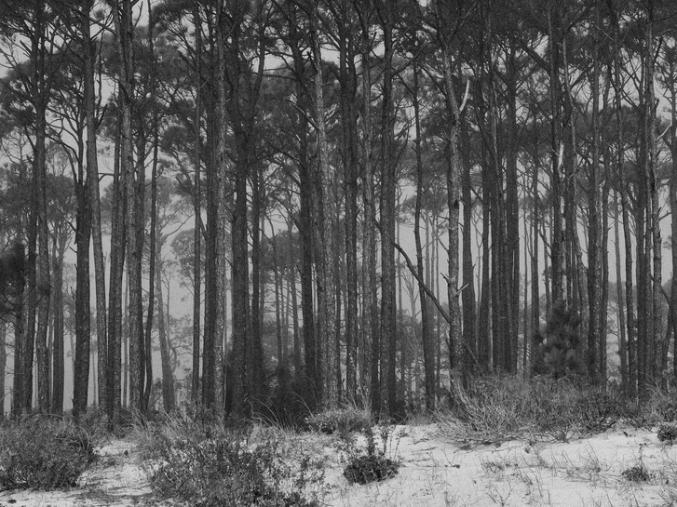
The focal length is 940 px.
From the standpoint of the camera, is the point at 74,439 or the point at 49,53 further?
the point at 49,53

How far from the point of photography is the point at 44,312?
28677 mm

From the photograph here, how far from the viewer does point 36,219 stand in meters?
25.0

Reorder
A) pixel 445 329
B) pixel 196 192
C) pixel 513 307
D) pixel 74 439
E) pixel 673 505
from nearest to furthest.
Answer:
pixel 673 505 → pixel 74 439 → pixel 513 307 → pixel 196 192 → pixel 445 329

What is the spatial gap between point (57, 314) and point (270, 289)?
23.5 meters

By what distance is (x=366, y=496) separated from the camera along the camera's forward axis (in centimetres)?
831

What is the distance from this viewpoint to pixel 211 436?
9879mm

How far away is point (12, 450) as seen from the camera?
10.1 m

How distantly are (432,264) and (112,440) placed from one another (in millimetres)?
23638

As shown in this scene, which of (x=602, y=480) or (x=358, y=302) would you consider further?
(x=358, y=302)

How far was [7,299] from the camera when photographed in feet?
77.4

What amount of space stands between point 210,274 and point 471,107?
35.8ft

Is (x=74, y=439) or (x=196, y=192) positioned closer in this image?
(x=74, y=439)

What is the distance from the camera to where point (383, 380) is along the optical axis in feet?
78.8

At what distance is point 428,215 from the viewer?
121ft

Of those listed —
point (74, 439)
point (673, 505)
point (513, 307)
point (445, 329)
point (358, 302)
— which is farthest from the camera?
point (445, 329)

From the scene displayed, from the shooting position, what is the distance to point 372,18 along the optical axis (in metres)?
20.0

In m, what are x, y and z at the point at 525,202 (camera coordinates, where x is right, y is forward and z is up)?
(6.57, 32.56, 1.79)

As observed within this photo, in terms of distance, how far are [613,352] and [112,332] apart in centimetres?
3672

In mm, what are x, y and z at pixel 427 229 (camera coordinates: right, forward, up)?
(3513, 36441, 936)

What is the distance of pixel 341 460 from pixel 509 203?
14.1 m

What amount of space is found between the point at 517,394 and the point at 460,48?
1177 cm

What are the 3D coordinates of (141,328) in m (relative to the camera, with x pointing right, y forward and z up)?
(-3.98, 19.70, -1.54)
